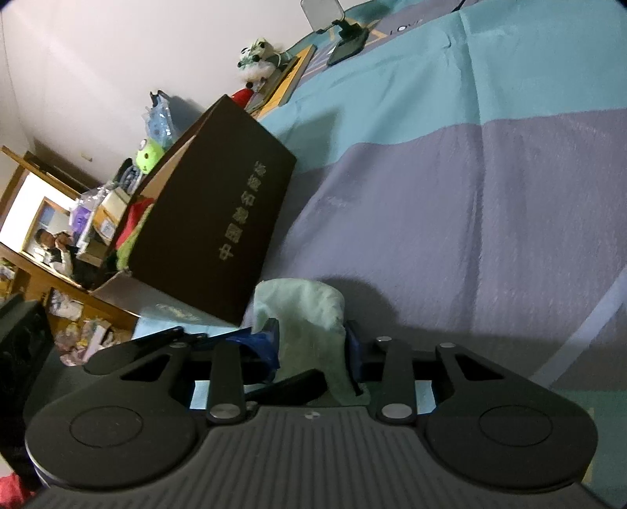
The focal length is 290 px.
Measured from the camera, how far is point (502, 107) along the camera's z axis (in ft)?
0.518

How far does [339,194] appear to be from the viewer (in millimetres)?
228

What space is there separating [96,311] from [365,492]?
2816 mm

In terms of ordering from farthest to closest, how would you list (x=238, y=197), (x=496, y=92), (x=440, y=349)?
(x=238, y=197)
(x=496, y=92)
(x=440, y=349)

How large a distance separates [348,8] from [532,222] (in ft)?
1.860

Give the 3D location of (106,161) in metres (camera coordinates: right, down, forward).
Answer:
(-1.246, -0.560, 1.361)

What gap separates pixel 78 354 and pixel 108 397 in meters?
2.563

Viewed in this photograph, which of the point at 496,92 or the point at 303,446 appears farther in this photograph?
the point at 496,92

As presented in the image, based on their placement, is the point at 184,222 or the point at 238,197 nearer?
the point at 184,222

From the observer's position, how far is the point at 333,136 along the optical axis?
0.948ft

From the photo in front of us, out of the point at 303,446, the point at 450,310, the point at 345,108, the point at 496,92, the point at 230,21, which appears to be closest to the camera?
the point at 303,446

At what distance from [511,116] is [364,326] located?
0.174 metres

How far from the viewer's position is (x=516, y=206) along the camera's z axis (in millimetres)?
129

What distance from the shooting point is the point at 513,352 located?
10.2 centimetres

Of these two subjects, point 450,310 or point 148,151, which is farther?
point 148,151

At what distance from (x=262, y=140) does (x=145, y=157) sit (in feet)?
2.131

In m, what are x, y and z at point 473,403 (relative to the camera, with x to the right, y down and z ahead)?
(0.037, 0.034, 0.054)

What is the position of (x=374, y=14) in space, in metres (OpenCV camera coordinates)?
(0.115, -0.465, 0.412)

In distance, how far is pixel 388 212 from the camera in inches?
7.47

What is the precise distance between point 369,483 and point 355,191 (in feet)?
0.669

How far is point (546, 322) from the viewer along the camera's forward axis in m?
0.097

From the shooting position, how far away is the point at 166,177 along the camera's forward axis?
0.416m

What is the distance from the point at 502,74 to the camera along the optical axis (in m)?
0.167
